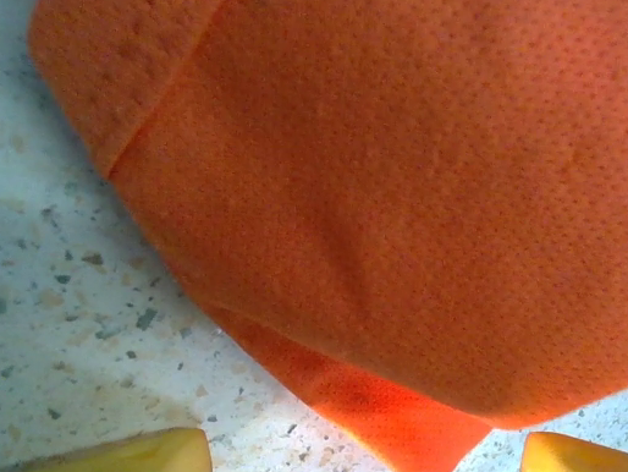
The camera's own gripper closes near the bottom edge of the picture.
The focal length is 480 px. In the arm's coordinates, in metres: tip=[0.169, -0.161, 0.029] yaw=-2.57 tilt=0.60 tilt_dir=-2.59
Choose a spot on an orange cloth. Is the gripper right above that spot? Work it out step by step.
Orange cloth: pixel (468, 197)
Where the gripper would land: (335, 422)
Gap right in the picture ≈ 0.008 m
Gap up in the picture ≈ 0.054 m
Picture right, in the arm's axes = (cos(yaw), sin(yaw)) = (cos(-2.57), sin(-2.57)) = (-0.841, -0.541)
Picture up, in the arm's axes = (-sin(yaw), cos(yaw)) = (0.541, -0.841)
Move = gap right × picture right + gap up × picture up = 0.008 × (-0.841, -0.541) + 0.054 × (0.541, -0.841) = (0.022, -0.050) m
Target = tip + move = (0.169, -0.161) + (0.022, -0.050) = (0.191, -0.211) m
Length of the move = √(0.022² + (-0.050)²) = 0.055 m
Lined up (within 0.02 m)? 0.055 ≥ 0.02, so no
